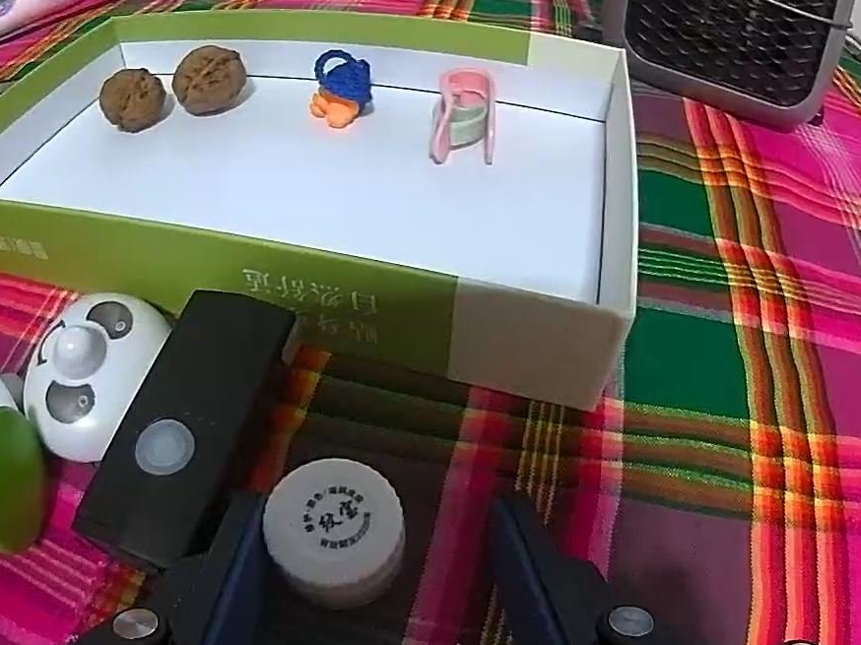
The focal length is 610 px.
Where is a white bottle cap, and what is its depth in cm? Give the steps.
Pixel: (333, 518)
Edge pixels: (333, 458), (333, 608)
Span in the image = 608 - 458 = 150 px
True span ≈ 2.9 cm
Distance from the camera = focal length · true span / span in the image = 610 · 2.9 / 150 = 11.8 cm
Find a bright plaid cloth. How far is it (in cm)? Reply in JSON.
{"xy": [842, 442], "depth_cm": 13.1}
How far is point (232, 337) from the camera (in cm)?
13.3
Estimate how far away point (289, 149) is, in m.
0.216
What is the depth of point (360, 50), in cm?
23.2
